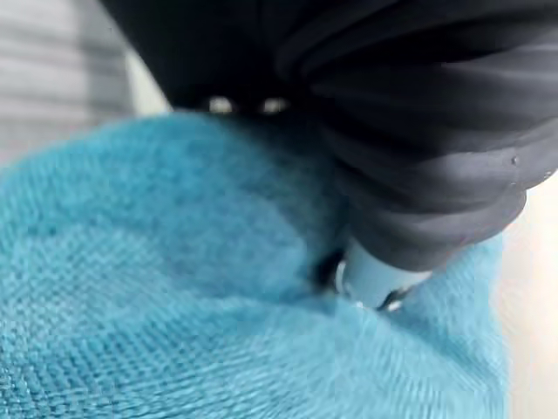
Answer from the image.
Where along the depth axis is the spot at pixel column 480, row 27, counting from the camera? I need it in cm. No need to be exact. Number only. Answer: 5
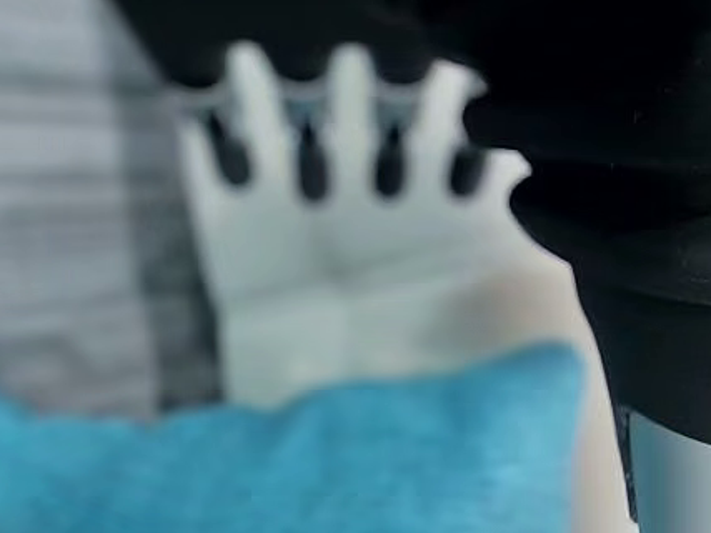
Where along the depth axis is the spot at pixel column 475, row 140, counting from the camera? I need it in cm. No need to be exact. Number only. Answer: 8
